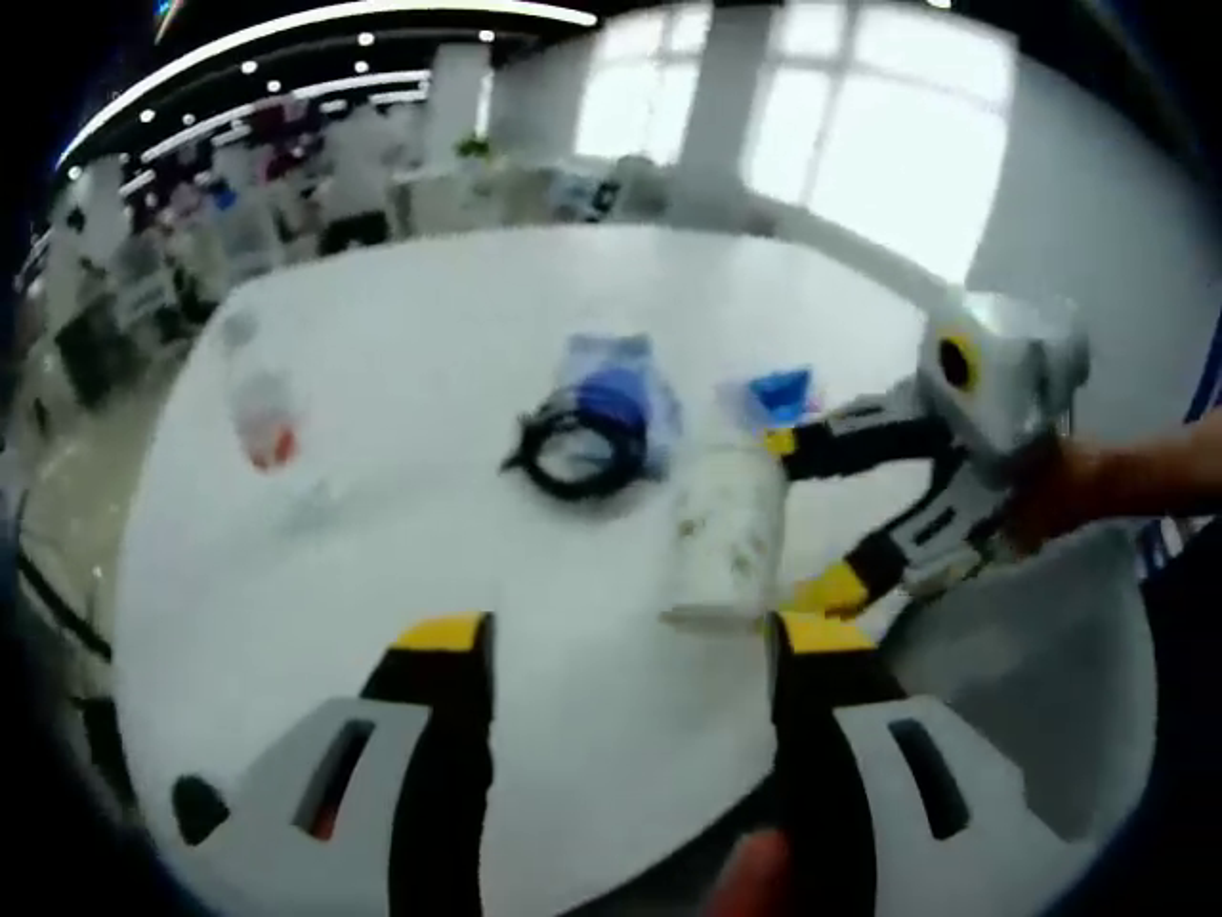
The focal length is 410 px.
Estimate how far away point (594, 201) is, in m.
2.346
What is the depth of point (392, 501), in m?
0.284
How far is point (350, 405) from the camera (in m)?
0.354
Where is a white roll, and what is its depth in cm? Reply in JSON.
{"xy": [732, 486], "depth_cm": 18.4}
